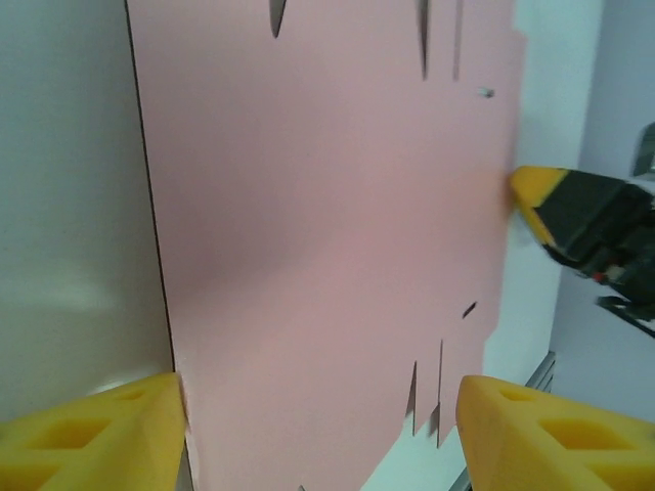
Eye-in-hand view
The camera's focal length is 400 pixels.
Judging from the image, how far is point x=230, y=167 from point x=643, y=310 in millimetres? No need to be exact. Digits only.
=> 309
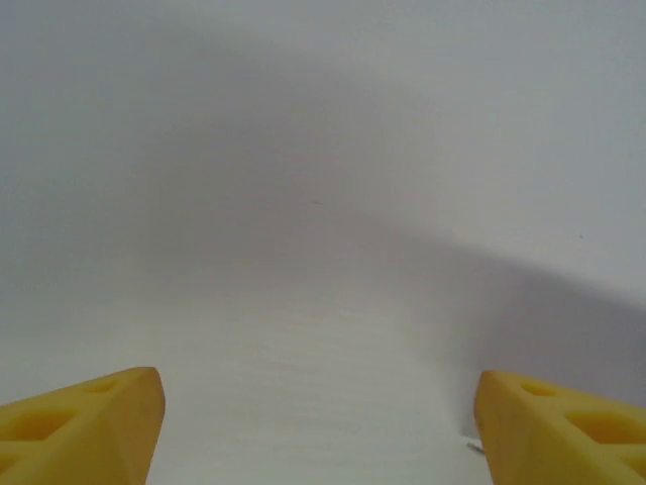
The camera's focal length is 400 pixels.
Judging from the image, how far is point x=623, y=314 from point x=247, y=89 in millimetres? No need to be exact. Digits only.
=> 226
